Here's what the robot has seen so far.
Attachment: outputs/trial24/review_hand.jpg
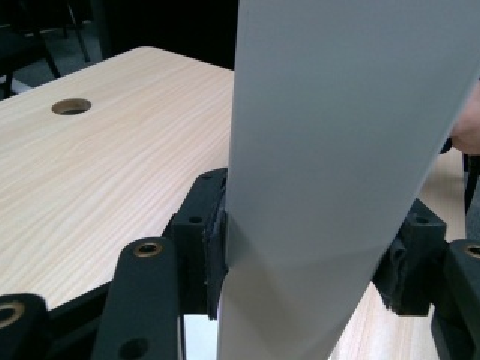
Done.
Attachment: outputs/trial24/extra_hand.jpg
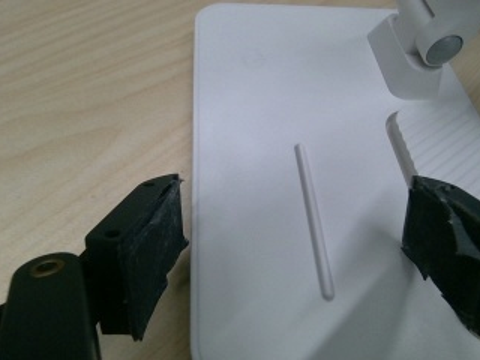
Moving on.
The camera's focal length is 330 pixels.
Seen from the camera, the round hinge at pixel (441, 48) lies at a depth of 0.136 metres.
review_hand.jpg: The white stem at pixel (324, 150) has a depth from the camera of 0.066 metres.
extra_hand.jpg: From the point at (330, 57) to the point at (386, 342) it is 0.130 metres.
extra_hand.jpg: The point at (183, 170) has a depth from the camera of 0.126 metres.
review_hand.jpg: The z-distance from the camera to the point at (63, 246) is 0.292 metres.
